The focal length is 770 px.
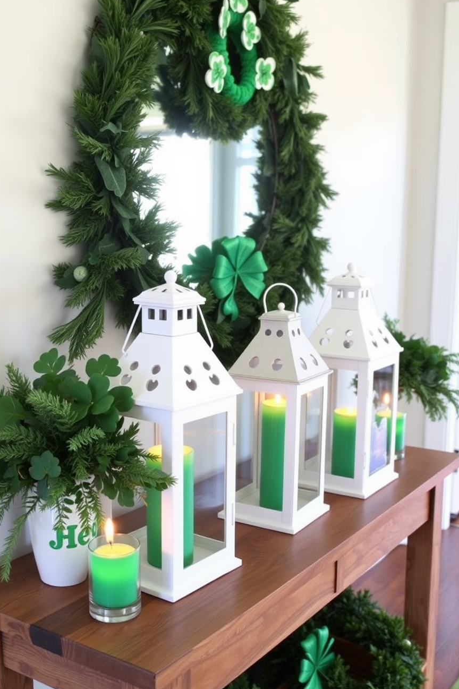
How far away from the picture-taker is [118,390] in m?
1.14

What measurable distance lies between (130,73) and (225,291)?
502 millimetres

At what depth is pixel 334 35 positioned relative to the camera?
86.5 inches

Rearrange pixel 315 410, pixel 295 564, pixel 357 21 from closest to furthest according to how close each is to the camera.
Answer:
pixel 295 564
pixel 315 410
pixel 357 21

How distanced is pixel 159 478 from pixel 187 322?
252mm

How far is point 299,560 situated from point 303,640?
62 cm

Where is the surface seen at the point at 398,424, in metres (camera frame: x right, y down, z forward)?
(0.43, 0.21, 1.98)

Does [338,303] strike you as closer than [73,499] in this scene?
No

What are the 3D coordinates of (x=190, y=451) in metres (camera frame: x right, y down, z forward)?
(-0.06, 0.17, 1.20)

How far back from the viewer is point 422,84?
2882 mm

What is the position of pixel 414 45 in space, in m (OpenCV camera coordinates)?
(0.68, -1.10, 2.83)

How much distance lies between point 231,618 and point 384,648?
908mm

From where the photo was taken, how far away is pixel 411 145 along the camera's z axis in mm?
2912

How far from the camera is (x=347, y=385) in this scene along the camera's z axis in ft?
7.27

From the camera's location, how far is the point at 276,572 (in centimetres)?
127

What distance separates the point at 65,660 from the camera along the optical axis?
1074 mm

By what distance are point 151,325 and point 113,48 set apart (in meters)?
0.47

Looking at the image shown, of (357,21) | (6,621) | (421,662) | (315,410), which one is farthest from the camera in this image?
(357,21)

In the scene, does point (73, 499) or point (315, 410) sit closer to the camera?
point (73, 499)

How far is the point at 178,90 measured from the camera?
1.51 m

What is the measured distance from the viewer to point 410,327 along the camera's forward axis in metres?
3.02

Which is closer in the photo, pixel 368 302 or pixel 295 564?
pixel 295 564

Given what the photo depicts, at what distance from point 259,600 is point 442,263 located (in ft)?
6.73
